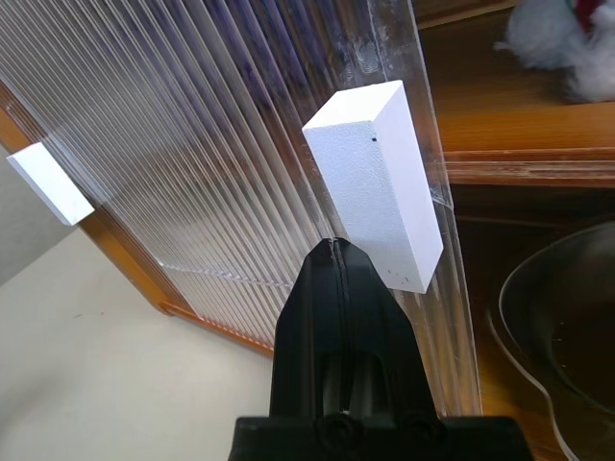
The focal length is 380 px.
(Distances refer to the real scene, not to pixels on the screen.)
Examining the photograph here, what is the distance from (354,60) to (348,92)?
0.080ft

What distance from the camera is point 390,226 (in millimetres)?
91

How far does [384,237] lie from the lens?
0.309 feet

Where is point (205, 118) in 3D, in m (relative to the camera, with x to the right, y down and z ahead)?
(-0.043, -0.049, 0.167)

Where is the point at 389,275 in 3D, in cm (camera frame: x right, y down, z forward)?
(2.3, 1.2, 10.3)

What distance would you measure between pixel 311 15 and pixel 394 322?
0.294 feet

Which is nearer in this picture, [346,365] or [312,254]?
[346,365]

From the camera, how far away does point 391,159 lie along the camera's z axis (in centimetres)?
8.4

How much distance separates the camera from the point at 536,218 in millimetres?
130

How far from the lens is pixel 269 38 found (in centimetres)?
12.1

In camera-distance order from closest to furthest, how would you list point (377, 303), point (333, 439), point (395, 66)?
point (333, 439) < point (377, 303) < point (395, 66)

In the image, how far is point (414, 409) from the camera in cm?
6.3

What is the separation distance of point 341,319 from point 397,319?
0.46 inches

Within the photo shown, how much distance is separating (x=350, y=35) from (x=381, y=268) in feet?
0.219

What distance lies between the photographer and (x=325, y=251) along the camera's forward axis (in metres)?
0.098

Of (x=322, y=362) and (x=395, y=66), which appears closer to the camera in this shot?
(x=322, y=362)

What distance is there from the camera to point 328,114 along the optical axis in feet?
0.293
